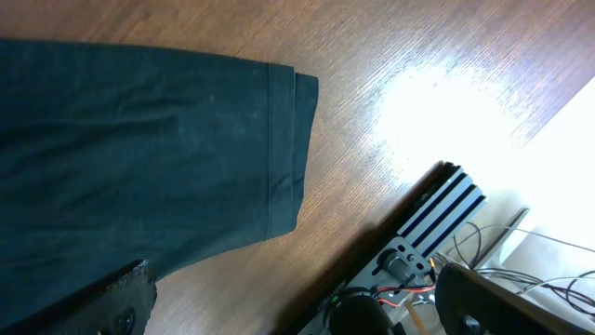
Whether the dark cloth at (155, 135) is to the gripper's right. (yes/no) no
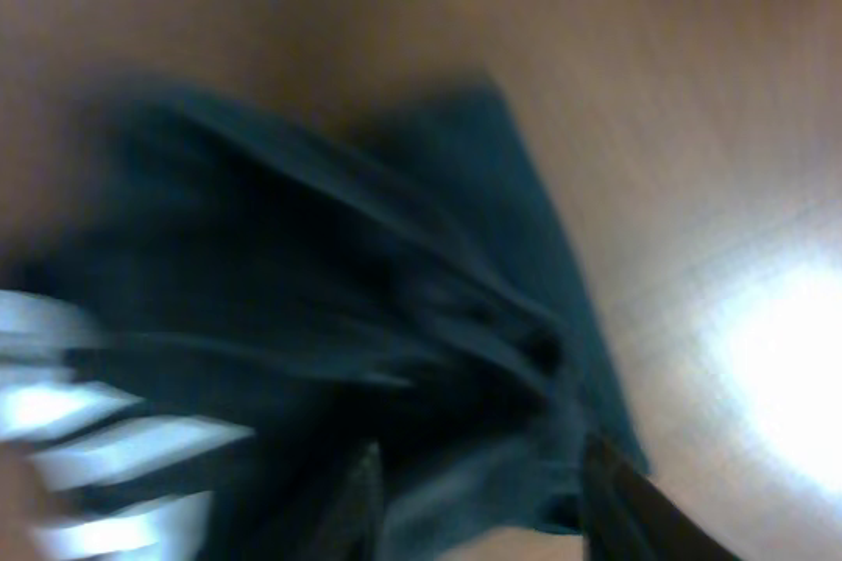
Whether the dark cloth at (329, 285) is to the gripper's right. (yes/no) no
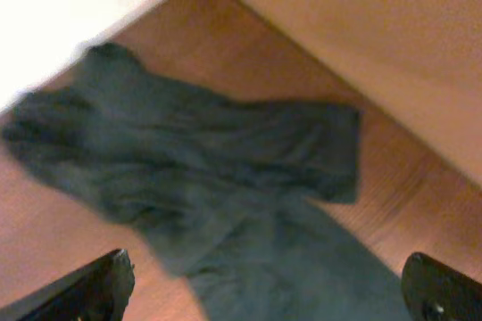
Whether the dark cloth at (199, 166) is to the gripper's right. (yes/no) no
